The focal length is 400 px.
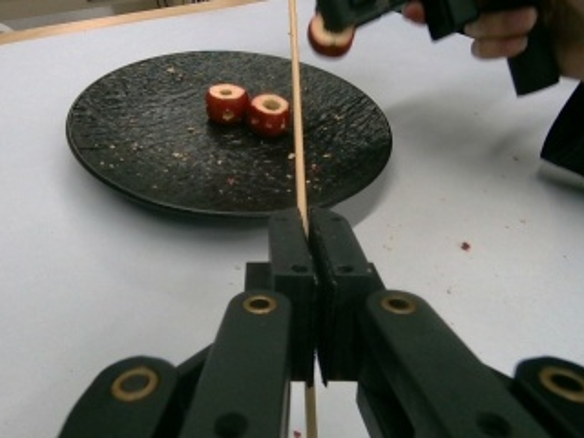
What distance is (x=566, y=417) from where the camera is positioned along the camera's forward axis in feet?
0.175

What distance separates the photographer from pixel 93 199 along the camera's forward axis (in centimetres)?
21.6

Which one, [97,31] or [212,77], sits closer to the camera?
[212,77]

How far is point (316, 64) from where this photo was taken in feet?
1.308

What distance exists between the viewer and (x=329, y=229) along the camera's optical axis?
0.097 meters

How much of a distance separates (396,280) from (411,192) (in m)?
0.077

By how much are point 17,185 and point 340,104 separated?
0.725ft

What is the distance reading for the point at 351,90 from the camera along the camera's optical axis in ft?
1.016

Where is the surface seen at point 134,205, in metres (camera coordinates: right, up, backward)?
(-0.089, 0.008, -0.217)

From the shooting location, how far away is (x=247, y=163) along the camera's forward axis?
244 millimetres

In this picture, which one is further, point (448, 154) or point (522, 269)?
point (448, 154)

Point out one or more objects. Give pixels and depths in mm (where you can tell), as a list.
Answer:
- plate (152, 154): 235 mm
- thin wooden skewer (296, 137)

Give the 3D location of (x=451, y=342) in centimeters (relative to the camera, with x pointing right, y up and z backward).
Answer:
(2.4, -1.9, -6.3)

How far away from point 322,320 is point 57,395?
11.7 cm

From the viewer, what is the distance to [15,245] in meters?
0.186

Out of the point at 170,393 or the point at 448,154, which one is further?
the point at 448,154

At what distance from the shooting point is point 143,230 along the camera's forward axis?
204 mm

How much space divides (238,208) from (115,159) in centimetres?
8.1
